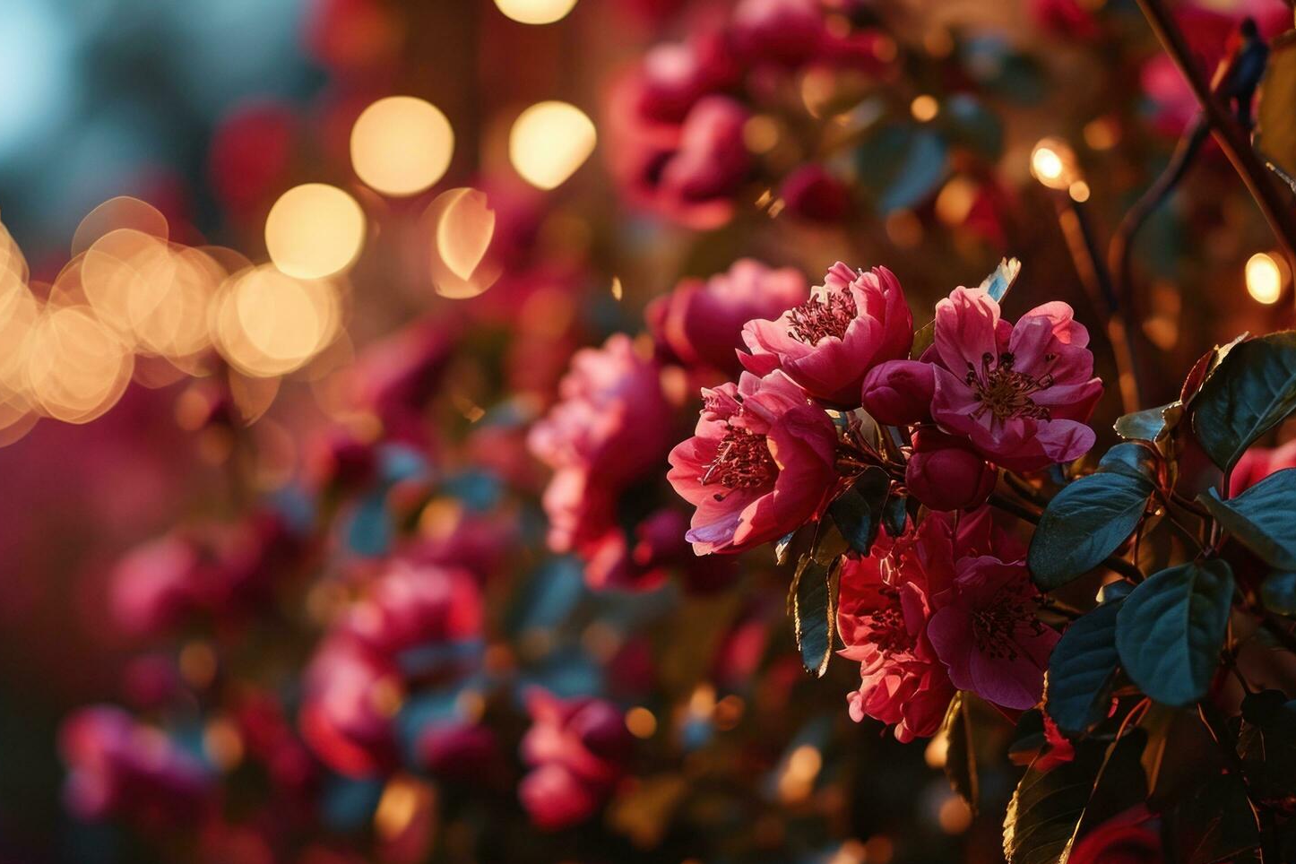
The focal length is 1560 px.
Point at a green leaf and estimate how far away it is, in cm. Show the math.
Location: (1177, 629)
Endpoints: (1152, 696), (1203, 562)
Apparent size = √((1203 − 1152)² + (696 − 562)²) = 143 px
Real size ≈ 3.7 cm
Distance from the camera = focal length × real size / apparent size = 1560 × 3.7 / 143 = 40.4 cm
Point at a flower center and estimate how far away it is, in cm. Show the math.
Location: (1007, 389)
Endpoints: (966, 376), (1051, 413)
Apparent size = √((1051 − 966)² + (413 − 376)²) = 93 px
Real size ≈ 2.6 cm
Distance from the camera = focal length × real size / apparent size = 1560 × 2.6 / 93 = 43.6 cm
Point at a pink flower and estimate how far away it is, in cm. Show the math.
Location: (598, 439)
Endpoints: (560, 551), (631, 342)
Apparent size = √((631 − 560)² + (551 − 342)²) = 221 px
Real size ≈ 8.8 cm
Distance from the camera = focal length × real size / apparent size = 1560 × 8.8 / 221 = 62.1 cm
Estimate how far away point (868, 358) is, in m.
0.437
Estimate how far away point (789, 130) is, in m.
0.809
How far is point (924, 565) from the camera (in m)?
0.432
